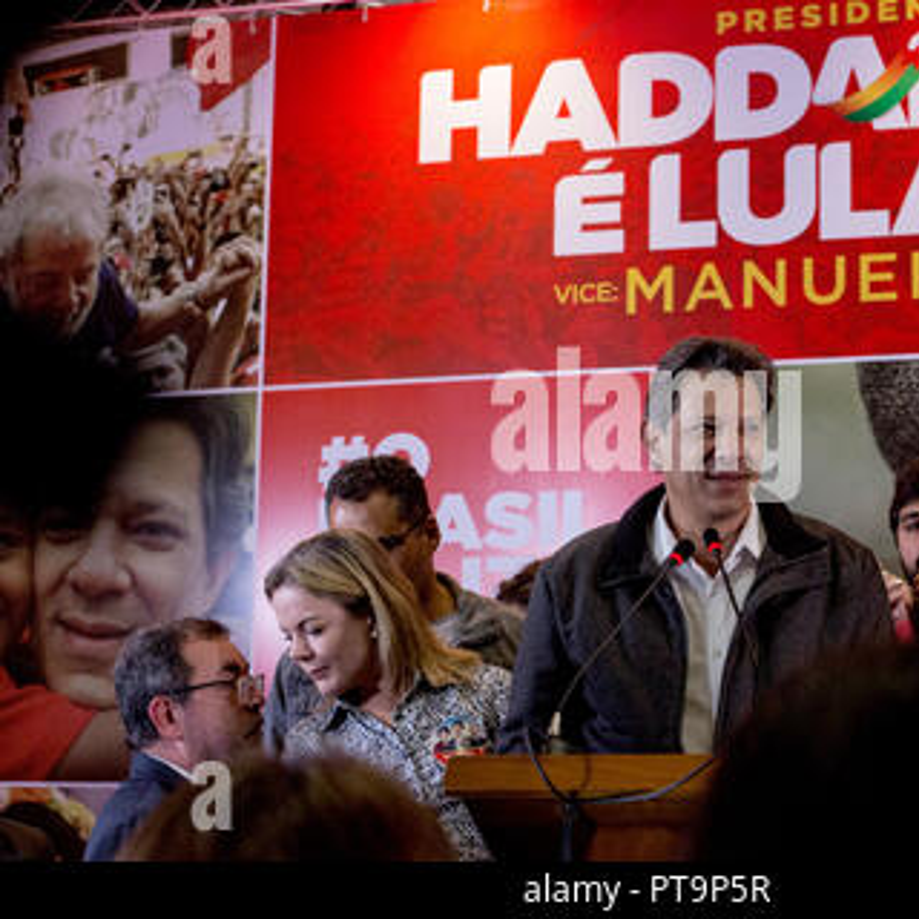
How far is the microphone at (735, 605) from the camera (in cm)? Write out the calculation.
Edge pixels: (706, 529), (759, 682)
True size across the view ≈ 31.7 cm
Size in the image = √((759 − 706)² + (682 − 529)²) = 162 px
Focal length ≈ 1560 px
Distance from the camera = focal length × true size / size in the image = 1560 × 31.7 / 162 = 305.3 cm
